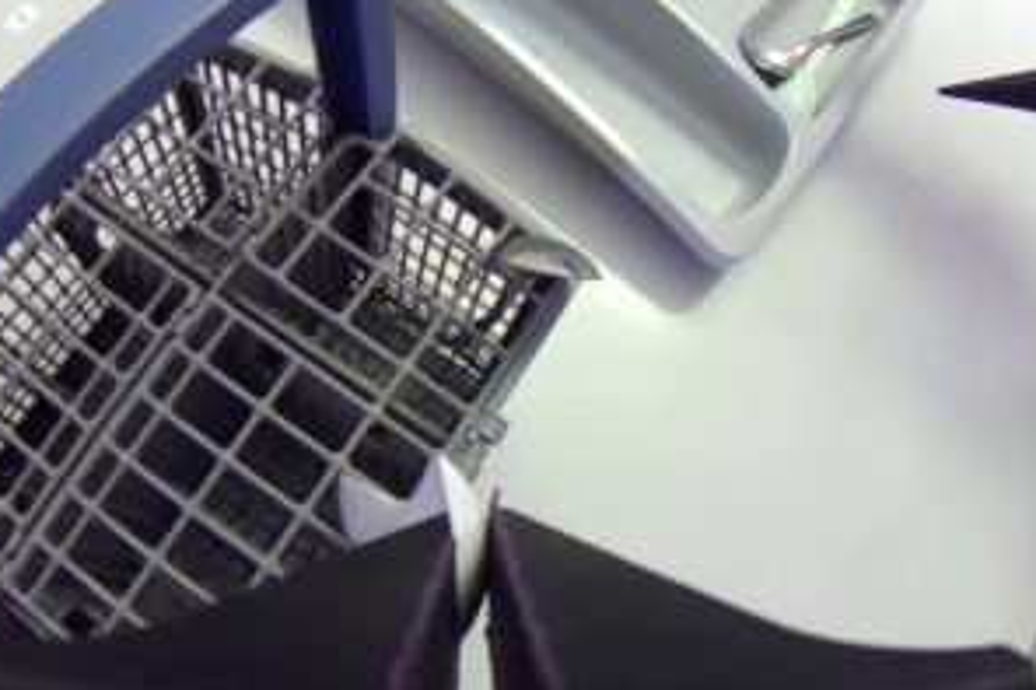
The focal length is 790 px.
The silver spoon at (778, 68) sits 37.9 centimeters from the camera.
